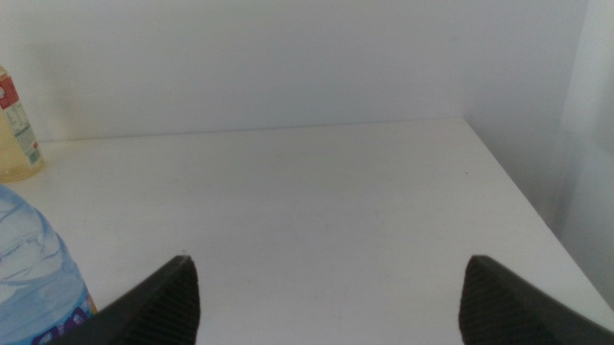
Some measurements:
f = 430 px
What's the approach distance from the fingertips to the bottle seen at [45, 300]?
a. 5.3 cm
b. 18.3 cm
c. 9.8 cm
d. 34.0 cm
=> c
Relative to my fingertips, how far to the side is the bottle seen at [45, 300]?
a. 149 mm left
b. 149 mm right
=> a
